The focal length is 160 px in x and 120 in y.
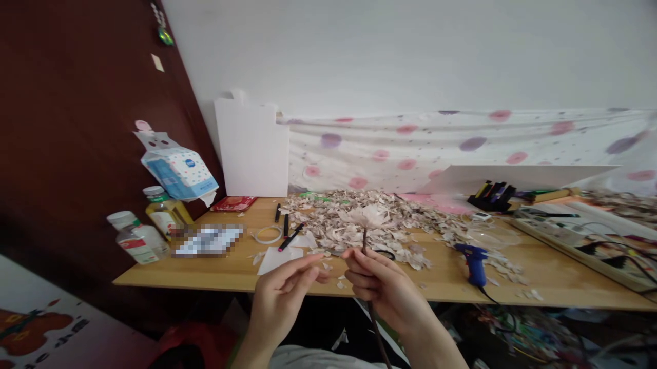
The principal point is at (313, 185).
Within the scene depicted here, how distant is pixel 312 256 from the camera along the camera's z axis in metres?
0.213

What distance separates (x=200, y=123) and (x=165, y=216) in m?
0.478

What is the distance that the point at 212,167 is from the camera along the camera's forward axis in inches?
28.96

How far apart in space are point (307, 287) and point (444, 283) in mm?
395

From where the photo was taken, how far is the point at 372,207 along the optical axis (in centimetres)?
22.5

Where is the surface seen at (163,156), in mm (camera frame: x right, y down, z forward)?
(-414, -106, 447)

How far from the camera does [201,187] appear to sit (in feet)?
1.747

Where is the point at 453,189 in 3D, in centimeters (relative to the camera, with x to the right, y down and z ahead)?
(72.3, 2.8, 83.7)

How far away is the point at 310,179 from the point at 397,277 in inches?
27.40

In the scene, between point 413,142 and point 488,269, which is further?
point 413,142

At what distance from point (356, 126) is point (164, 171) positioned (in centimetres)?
71.6

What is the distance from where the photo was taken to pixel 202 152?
2.208ft

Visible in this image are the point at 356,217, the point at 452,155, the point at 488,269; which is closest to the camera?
the point at 356,217

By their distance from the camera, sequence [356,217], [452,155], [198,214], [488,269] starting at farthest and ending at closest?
[452,155]
[198,214]
[488,269]
[356,217]

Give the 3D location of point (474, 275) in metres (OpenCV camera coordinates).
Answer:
(0.381, 0.282, 0.383)

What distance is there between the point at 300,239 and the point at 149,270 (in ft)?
1.266

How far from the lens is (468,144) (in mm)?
723

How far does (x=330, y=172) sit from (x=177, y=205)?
63.0 cm

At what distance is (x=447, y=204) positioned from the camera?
766mm

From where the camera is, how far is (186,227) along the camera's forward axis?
56.3 centimetres

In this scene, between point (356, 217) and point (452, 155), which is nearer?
point (356, 217)

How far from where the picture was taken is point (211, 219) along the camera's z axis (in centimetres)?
64.6

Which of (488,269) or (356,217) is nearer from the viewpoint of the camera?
(356,217)
